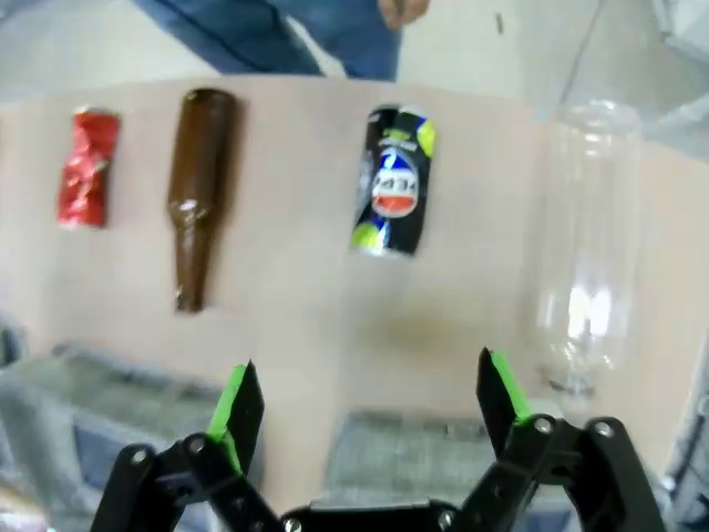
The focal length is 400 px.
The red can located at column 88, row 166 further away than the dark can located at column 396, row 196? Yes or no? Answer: yes
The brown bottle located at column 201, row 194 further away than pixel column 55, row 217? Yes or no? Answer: no
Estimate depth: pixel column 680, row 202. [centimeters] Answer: 29.4 centimeters
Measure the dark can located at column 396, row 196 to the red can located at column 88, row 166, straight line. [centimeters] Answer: 30.7 centimeters
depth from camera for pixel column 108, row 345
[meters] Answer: 0.380 meters
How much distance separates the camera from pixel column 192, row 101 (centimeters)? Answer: 30.2 centimeters
